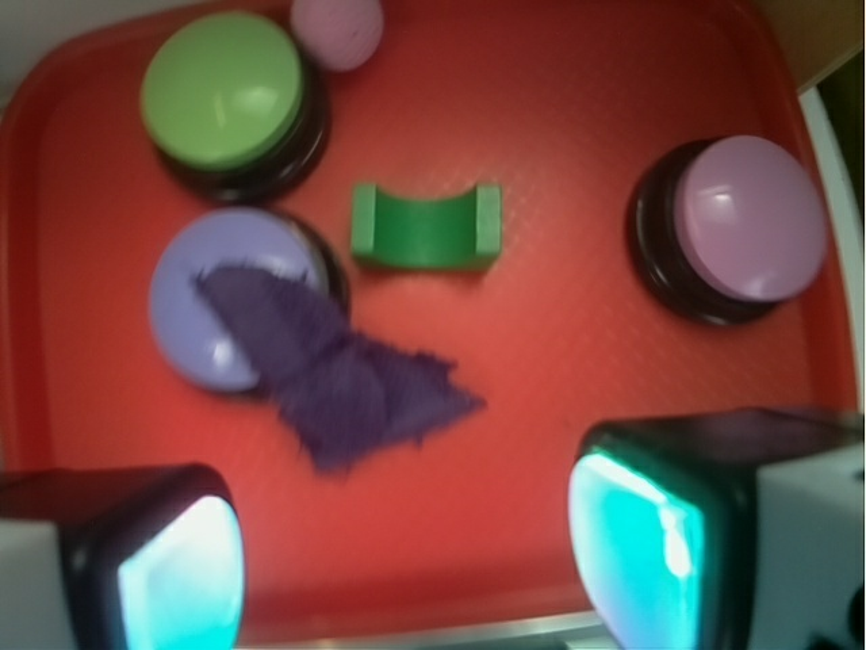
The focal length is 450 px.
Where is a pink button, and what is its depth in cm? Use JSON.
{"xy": [747, 215], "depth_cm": 17.2}
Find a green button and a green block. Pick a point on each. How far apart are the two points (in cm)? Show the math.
Green button: pixel (219, 91), depth ≈ 18.3 cm
Green block: pixel (425, 226), depth ≈ 19.8 cm
Gap across the image ≈ 10.4 cm
Depth gap = 19.8 - 18.3 = 1.5 cm
Straight-line distance = √(gap across the image² + depth gap²) = √(10.4² + 1.5²) = 10.5 cm
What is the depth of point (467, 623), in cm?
18.7
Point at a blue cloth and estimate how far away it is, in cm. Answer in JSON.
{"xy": [338, 374], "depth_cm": 15.9}
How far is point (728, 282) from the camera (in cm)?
17.3
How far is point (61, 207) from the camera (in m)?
0.216
